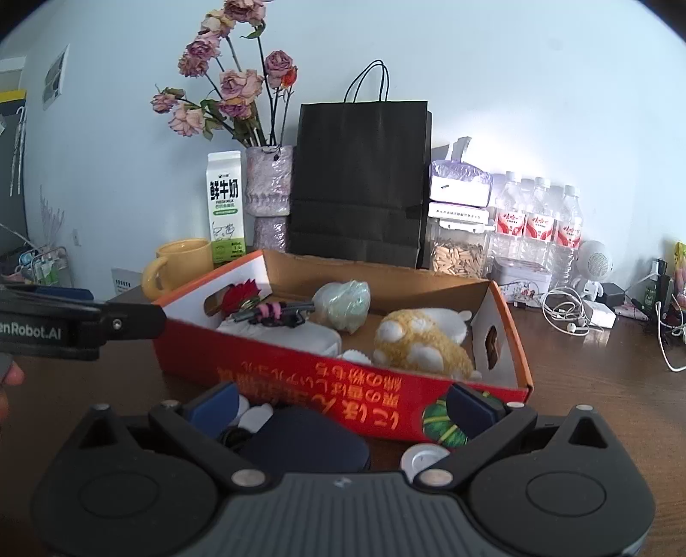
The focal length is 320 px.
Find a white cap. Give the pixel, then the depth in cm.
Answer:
[422,459], 20.5 cm

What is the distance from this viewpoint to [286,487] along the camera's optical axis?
0.173 feet

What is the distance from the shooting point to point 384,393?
0.210 metres

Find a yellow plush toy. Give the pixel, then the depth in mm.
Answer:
[416, 341], 280 mm

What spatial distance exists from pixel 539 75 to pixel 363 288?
588mm

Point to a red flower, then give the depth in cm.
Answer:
[240, 296], 35.3 cm

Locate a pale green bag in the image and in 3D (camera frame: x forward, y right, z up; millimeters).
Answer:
(343,302), at (357, 0, 7)

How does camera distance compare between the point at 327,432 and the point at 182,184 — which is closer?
the point at 327,432

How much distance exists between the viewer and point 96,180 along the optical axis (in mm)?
968

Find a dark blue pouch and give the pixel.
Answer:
(305,437)

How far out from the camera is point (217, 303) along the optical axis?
1.195 feet

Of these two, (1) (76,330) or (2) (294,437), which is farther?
(2) (294,437)

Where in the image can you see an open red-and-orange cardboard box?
[300, 369]

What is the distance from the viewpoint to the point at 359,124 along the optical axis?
513mm

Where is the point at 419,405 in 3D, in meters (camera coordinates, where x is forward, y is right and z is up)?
(0.206, 0.052, -0.065)

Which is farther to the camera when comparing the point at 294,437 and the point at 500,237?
the point at 500,237

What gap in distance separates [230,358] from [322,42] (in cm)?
71.0

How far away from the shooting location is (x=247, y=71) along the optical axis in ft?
1.467

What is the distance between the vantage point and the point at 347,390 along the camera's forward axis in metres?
0.218

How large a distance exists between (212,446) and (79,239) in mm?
1730

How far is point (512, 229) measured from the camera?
0.531m

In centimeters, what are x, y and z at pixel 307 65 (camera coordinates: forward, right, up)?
(57.0, -8.4, 55.7)

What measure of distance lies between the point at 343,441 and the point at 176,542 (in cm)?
15.5
